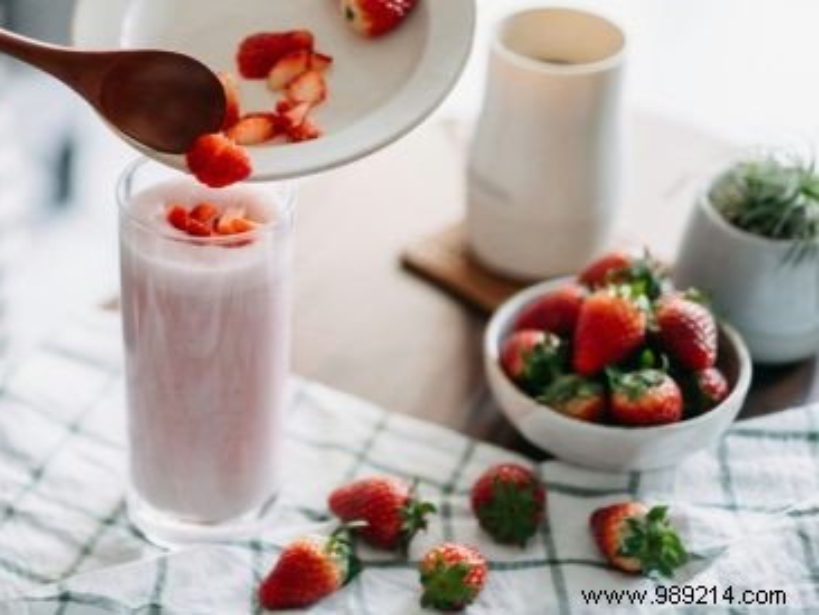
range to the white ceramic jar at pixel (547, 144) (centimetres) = 99.4
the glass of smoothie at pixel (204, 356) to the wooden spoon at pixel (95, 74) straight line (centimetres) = 12.1
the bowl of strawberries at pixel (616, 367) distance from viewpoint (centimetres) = 89.8
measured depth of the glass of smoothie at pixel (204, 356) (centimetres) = 88.7
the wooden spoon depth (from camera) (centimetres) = 86.7
